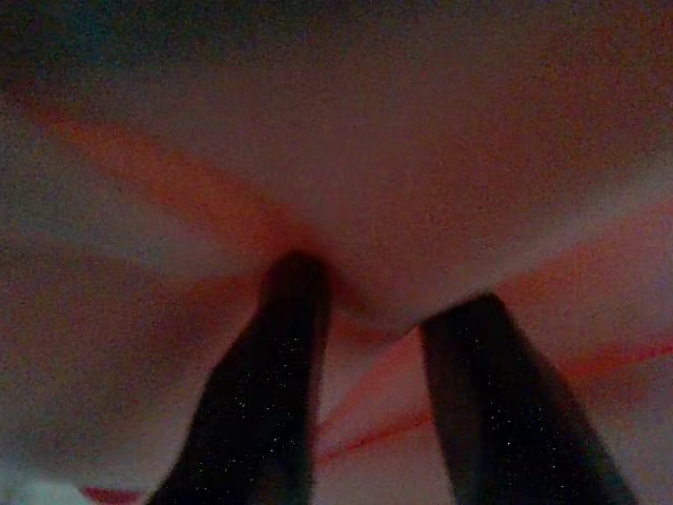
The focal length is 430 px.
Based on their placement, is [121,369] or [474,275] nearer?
[474,275]

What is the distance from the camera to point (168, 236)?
0.266ft

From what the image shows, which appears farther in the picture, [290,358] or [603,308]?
[603,308]

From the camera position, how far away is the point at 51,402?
91 millimetres

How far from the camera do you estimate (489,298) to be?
6.9cm

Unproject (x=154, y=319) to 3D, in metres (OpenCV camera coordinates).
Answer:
(-0.040, 0.016, 0.094)

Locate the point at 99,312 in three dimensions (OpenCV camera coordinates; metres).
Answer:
(-0.049, 0.014, 0.088)

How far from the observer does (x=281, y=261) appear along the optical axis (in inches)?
3.24

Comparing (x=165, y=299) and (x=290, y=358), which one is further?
(x=165, y=299)

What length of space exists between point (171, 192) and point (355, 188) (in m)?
0.033

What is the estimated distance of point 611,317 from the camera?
0.089m

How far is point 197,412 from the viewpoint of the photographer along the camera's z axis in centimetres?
6.0

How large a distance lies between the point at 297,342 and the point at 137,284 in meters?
0.041

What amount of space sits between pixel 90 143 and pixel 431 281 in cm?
6.0

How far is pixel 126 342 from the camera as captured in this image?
93mm

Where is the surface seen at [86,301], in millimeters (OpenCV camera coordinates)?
(-51, 11, 86)

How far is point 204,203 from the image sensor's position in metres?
0.077

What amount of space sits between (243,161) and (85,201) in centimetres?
3.0

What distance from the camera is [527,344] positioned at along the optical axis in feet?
0.208

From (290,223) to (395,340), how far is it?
0.104ft
